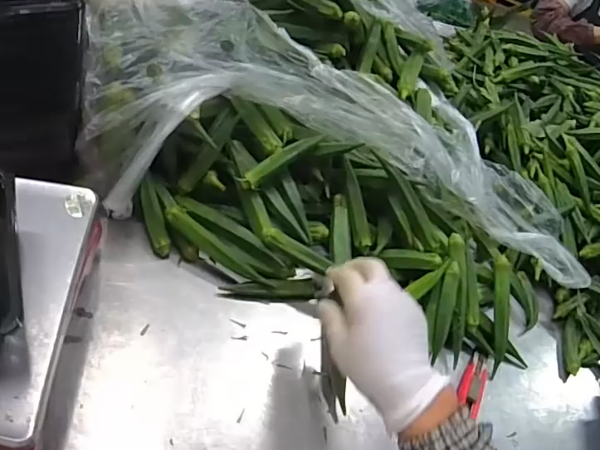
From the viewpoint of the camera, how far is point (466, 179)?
602 mm

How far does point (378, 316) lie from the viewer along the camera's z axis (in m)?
0.370

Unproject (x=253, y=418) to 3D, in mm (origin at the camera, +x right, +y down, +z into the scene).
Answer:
(-37, 168, 422)

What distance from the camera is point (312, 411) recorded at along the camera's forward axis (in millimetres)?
445

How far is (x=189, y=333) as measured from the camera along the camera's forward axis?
0.454 meters

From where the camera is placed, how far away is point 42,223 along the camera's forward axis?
0.355m

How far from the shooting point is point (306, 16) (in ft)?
2.013

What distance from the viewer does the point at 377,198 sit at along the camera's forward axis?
0.587 meters

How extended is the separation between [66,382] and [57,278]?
116 millimetres

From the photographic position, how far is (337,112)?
0.533 m

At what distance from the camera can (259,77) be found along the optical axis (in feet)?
1.683

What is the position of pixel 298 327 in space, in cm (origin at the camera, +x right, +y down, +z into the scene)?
(-0.1, 10.1, 49.7)

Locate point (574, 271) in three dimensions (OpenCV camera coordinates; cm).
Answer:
(38.2, 4.7, 62.5)

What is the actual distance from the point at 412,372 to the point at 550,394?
0.343 metres
